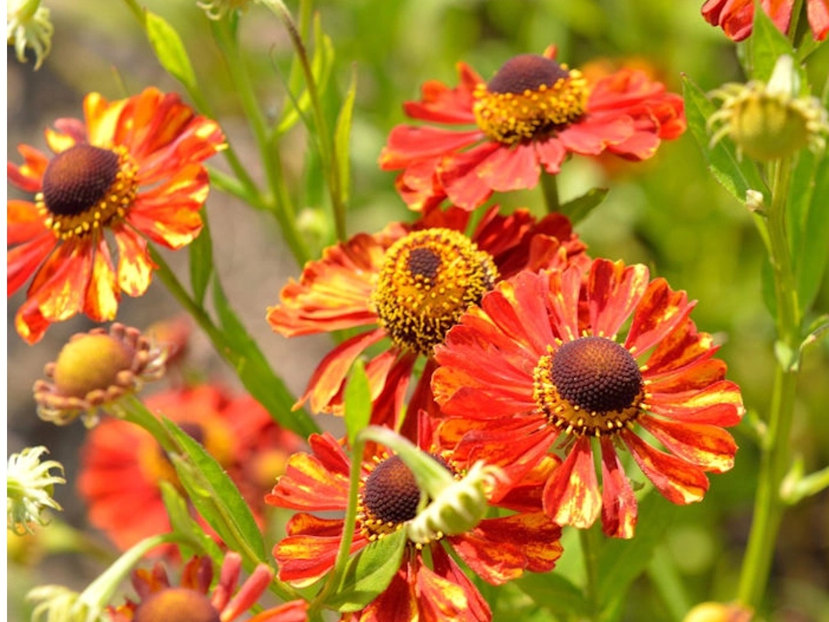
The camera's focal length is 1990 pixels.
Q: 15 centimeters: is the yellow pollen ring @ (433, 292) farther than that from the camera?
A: yes
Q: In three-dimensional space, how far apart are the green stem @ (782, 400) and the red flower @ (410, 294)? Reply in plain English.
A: As the crow flies, the green stem @ (782, 400) to the red flower @ (410, 294) is 6.7 centimeters.
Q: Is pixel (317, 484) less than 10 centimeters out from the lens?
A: no
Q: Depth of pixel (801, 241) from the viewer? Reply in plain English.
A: The range from the camera to pixel (801, 241) is 35.3 centimeters.
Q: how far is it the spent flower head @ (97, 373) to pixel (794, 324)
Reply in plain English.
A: The direct distance between the spent flower head @ (97, 373) and pixel (794, 324) works out to 11.6 centimeters.
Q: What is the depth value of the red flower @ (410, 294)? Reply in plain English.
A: The z-distance from the camera to the red flower @ (410, 294) is 33.4 centimeters.
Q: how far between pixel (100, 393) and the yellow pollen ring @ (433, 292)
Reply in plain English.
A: The yellow pollen ring @ (433, 292) lies at a distance from pixel (100, 393) of about 6.0 centimeters.
